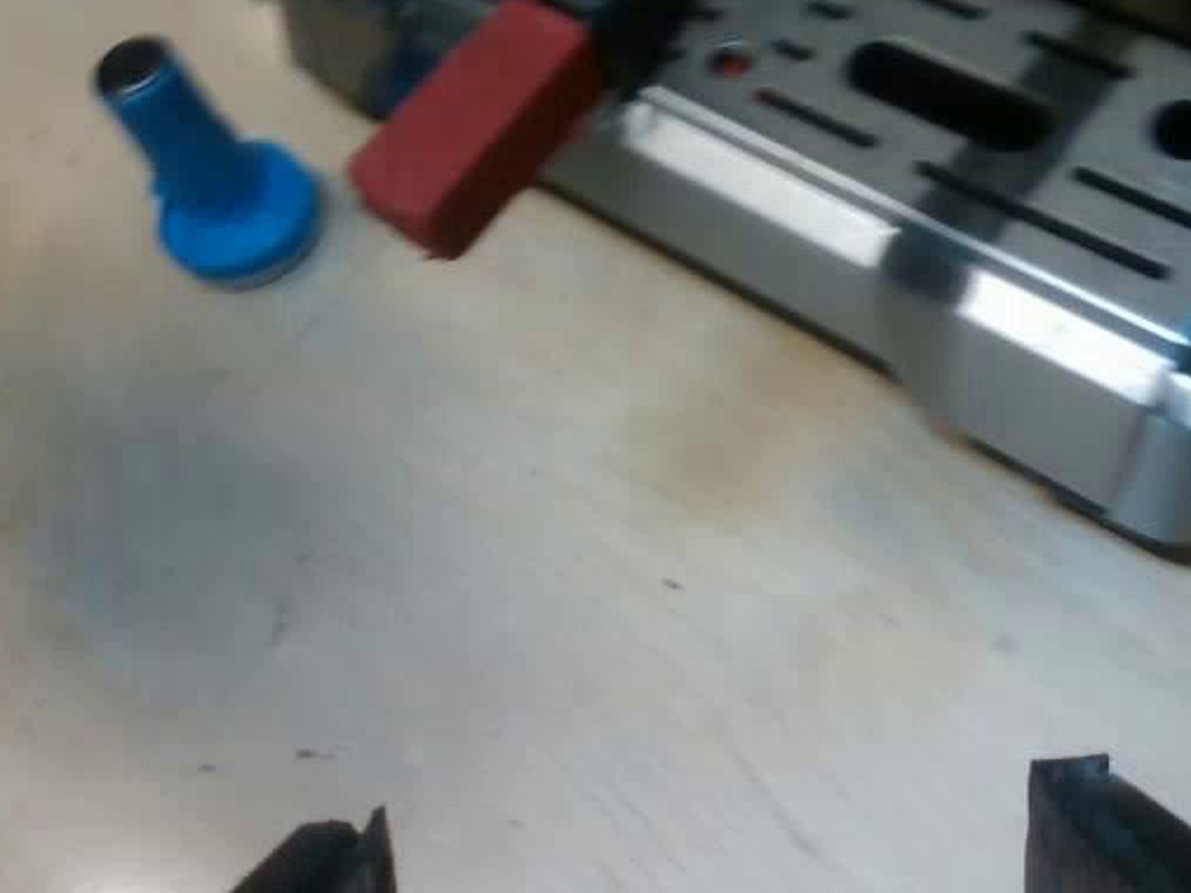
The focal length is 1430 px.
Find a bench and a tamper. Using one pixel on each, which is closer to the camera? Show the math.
Bench: pixel (602, 605), depth ≈ 37.8 cm
Tamper: pixel (214, 170), depth ≈ 42.1 cm
Depths: 37.8 < 42.1
Answer: bench
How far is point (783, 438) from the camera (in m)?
0.39
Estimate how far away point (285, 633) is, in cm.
39.4
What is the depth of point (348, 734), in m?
0.38
